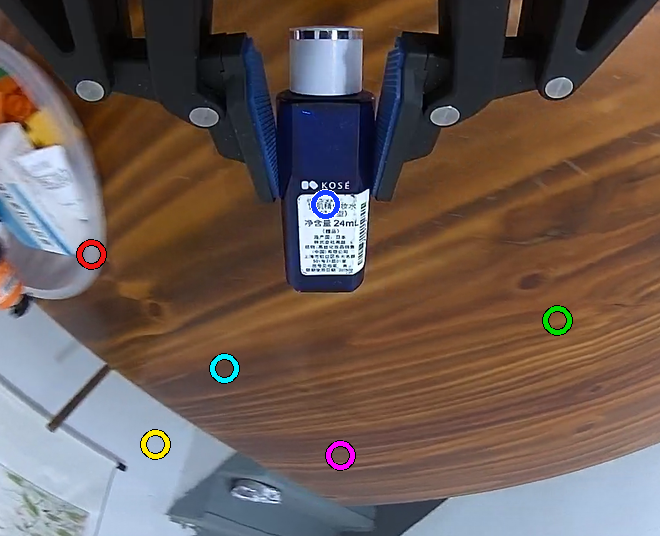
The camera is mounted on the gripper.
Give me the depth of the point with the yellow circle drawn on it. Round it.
around 122cm

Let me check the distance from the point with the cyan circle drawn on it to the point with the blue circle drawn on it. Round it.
around 29cm

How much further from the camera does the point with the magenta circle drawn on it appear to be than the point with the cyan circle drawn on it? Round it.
around 12cm

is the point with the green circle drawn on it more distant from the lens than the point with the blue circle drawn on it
yes

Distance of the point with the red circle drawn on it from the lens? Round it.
around 22cm

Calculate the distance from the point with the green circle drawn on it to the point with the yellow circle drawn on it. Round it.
around 141cm

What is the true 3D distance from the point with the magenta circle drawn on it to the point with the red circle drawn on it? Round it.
around 41cm

